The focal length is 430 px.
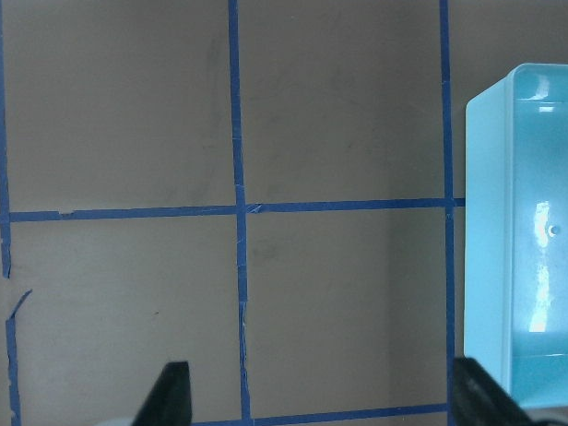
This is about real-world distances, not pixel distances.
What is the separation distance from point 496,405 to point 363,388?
1.335 feet

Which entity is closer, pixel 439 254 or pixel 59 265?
pixel 59 265

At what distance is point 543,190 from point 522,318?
0.504ft

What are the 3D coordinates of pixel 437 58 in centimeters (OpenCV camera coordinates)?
(17.5, -17.6, 48.2)

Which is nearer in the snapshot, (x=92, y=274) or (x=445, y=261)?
(x=92, y=274)

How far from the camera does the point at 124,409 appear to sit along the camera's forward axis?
469 mm

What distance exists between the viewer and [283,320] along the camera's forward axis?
18.88 inches

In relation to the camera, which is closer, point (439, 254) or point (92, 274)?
point (92, 274)

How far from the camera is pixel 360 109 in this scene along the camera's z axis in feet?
1.565

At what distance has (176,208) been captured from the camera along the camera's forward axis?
0.465 meters

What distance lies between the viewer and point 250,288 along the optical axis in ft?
1.558

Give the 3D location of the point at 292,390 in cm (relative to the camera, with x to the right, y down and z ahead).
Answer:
(1.0, 20.1, 48.4)

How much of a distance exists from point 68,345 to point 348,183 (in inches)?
13.85

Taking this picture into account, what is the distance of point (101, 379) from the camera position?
1.528 ft

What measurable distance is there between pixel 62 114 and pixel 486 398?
46.8cm

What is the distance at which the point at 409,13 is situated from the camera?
477 mm

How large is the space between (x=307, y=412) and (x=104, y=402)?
0.224 meters

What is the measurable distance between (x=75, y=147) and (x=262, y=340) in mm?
290

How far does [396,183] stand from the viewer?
0.484 m

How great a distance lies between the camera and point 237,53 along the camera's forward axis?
463 mm

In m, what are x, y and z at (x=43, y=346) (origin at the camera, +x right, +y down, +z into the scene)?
(-0.258, 0.143, 0.459)
